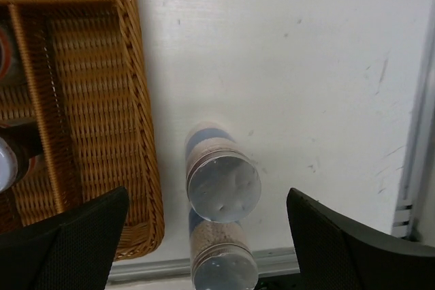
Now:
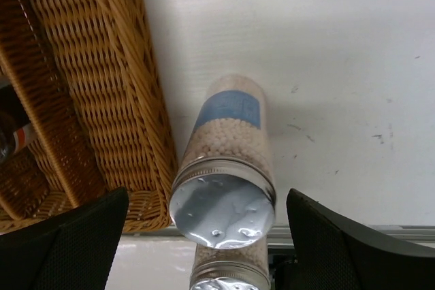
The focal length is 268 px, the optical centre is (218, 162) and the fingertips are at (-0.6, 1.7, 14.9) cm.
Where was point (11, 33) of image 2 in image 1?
[43, 82]
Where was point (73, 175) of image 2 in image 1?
[66, 204]
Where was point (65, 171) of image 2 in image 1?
[62, 200]
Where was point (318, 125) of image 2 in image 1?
[268, 160]
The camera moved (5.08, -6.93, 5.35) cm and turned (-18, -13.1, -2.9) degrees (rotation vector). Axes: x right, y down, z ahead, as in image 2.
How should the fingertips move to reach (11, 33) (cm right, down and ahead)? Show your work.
Same point in image 1: (43, 82)
Lens distortion: small
Without the rotation = (43, 82) rotated by (18, 13.1, 2.9) degrees = (108, -14)
Parallax in x = 108 − 11 = 97 px
Pixels from centre = 108 − 218 = -110 px
Depth = (focal length × move right − pixels from centre × move ahead) ÷ parallax = (268 × 5.08 − (-110) × 5.35) ÷ 97 = (1361.44 − (-588.5)) ÷ 97 = 1949.94 ÷ 97 = 20.1 cm
Right of the camera ≈ -15.7 cm
Down from the camera ≈ -9.9 cm
From the fingertips = (right, down, depth) − fingertips = (-15.7, -9.9, 20.1) − (-0.6, 1.7, 14.9) = (-15.1, -11.6, 5.2) cm
Between the fingers? no
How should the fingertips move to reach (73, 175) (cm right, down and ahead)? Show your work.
Same point in image 1: (66, 204)
Lens distortion: small
Without the rotation = (66, 204) rotated by (18, 13.1, 2.9) degrees = (139, 113)
Parallax in x = 139 − 73 = 66 px
Pixels from centre = 139 − 218 = -79 px
Depth = (focal length × move right − pixels from centre × move ahead) ÷ parallax = (268 × 5.08 − (-79) × 5.35) ÷ 66 = (1361.44 − (-422.65)) ÷ 66 = 1784.09 ÷ 66 = 27.0 cm
Right of the camera ≈ -14.8 cm
Down from the camera ≈ 1.3 cm
From the fingertips = (right, down, depth) − fingertips = (-14.8, 1.3, 27.0) − (-0.6, 1.7, 14.9) = (-14.2, -0.4, 12.1) cm
Between the fingers? no
